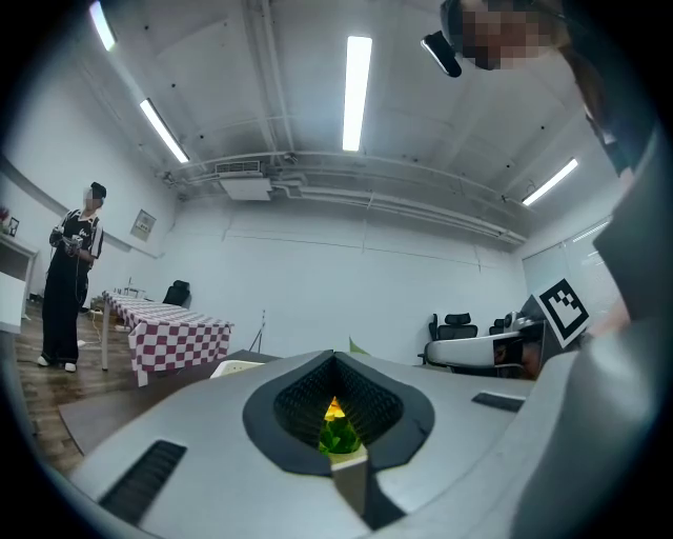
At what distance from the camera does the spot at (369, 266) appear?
2.42 metres

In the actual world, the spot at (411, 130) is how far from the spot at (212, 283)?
4.04 metres

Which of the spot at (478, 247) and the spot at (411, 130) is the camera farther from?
the spot at (478, 247)

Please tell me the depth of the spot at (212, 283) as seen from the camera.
2.28 metres

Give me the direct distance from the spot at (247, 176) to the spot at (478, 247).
4.45 metres

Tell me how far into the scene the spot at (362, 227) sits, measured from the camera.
2.62 metres

